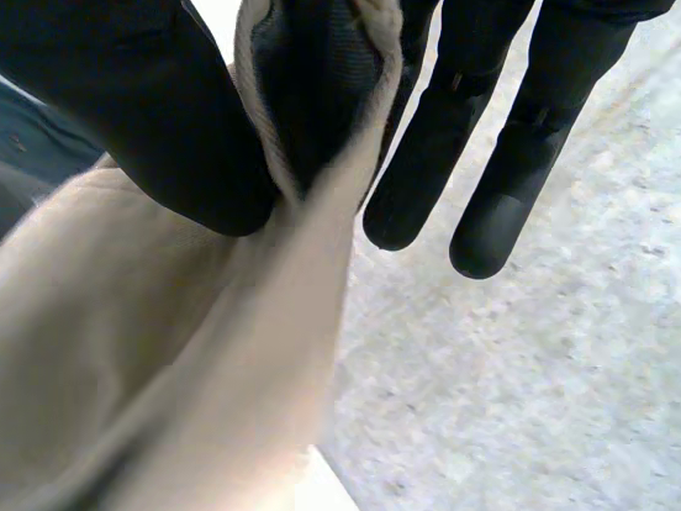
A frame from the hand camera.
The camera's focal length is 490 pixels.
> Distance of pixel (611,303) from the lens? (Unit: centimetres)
It's about 67.5 cm away.
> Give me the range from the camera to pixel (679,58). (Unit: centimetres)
69.9 cm from the camera.
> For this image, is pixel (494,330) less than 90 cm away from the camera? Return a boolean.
True
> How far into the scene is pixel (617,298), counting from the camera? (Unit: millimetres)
The camera is 674 mm from pixel (617,298).
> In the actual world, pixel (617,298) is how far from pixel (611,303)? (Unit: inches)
About 0.4 in apart.
